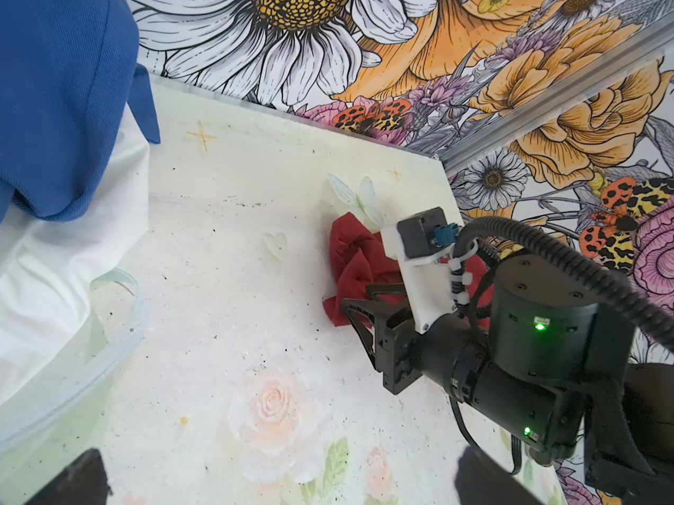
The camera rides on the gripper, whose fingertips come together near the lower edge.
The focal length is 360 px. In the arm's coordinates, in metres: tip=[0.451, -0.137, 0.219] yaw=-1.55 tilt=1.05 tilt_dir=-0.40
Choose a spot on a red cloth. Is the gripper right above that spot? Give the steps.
Red cloth: pixel (355, 258)
Where the gripper would land: (105, 464)
Error right in the picture ≈ 0.235 m
Error up in the picture ≈ 0.203 m
Picture right, in the arm's axes = (cos(yaw), sin(yaw)) = (cos(-1.55), sin(-1.55)) = (0.021, -1.000)
Picture up, in the arm's axes = (-sin(yaw), cos(yaw)) = (1.000, 0.021)
Move = error right × picture right + error up × picture up = 0.235 × (0.021, -1.000) + 0.203 × (1.000, 0.021) = (0.208, -0.231) m
Goal = tip + move = (0.451, -0.137) + (0.208, -0.231) = (0.659, -0.368) m
Length of the move = √(0.208² + (-0.231)²) = 0.311 m
Lined up (within 0.02 m)? 0.311 ≥ 0.02, so no
